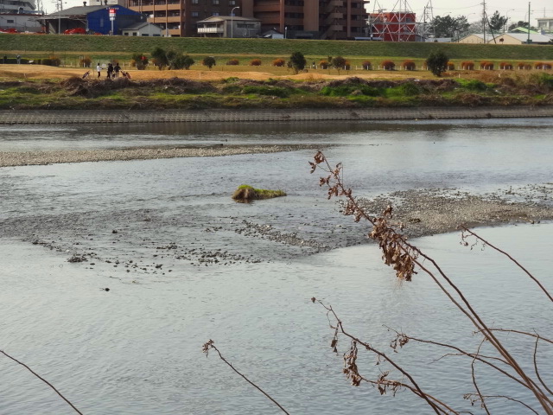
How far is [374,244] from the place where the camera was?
2394cm

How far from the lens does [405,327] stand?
1617cm

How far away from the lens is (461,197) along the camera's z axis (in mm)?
31000

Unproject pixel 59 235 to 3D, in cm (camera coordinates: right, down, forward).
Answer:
(-639, 83, 2419)

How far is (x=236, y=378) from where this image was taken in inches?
548

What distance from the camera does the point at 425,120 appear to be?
7575 centimetres

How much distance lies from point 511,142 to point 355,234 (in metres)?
32.9

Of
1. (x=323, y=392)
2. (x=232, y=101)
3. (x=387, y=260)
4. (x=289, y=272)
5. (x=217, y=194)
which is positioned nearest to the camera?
(x=387, y=260)

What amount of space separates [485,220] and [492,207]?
273 cm

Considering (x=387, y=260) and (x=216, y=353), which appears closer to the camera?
(x=387, y=260)

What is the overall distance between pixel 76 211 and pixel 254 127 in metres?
40.2

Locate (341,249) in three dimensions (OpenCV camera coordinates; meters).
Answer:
(1.80, 1.16, 22.67)

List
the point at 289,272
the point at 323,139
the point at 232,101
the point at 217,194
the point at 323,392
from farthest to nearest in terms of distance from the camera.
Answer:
1. the point at 232,101
2. the point at 323,139
3. the point at 217,194
4. the point at 289,272
5. the point at 323,392

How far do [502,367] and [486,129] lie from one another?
52987 millimetres

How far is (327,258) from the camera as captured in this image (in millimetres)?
21625

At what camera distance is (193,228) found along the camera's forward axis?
2528cm

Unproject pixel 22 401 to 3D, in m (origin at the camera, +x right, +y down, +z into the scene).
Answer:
(-3.93, 3.00, 12.73)

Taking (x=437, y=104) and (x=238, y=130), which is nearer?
(x=238, y=130)

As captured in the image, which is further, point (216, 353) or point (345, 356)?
point (216, 353)

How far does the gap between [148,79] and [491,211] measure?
5688 cm

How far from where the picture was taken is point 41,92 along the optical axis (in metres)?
72.0

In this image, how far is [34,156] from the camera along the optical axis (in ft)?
142

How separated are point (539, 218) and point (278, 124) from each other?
147ft
